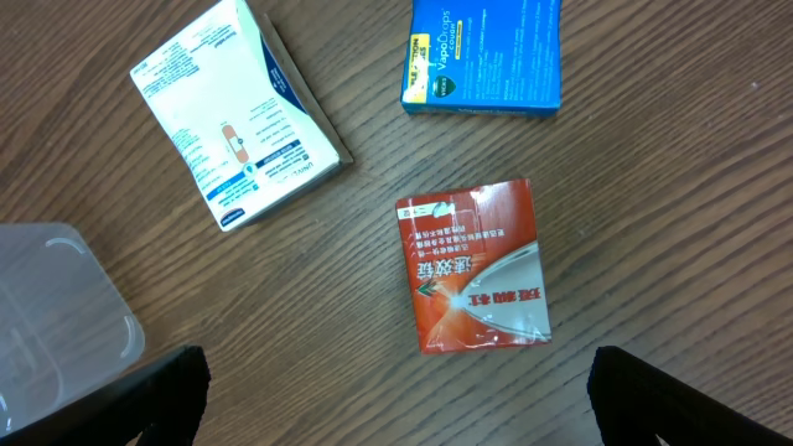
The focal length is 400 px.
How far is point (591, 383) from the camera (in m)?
0.09
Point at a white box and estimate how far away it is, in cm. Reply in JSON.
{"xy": [218, 81], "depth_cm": 22.0}
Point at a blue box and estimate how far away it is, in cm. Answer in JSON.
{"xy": [483, 62], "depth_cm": 20.4}
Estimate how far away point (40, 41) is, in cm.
28.0
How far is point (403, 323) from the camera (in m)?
0.25
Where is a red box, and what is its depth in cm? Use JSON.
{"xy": [466, 228], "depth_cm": 21.3}
